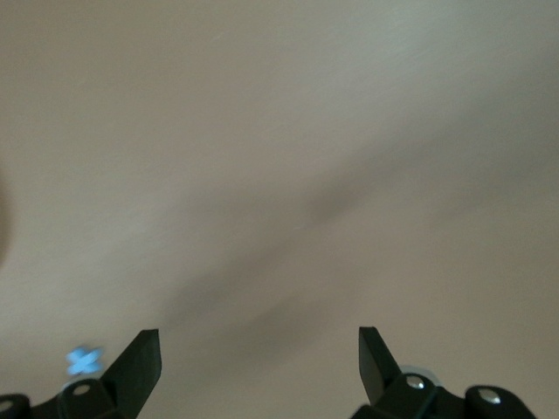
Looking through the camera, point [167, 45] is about 0.246 meters away.
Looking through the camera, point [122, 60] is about 0.250 meters away.
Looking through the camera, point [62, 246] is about 0.284 meters away.
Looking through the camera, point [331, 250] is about 0.271 meters away.
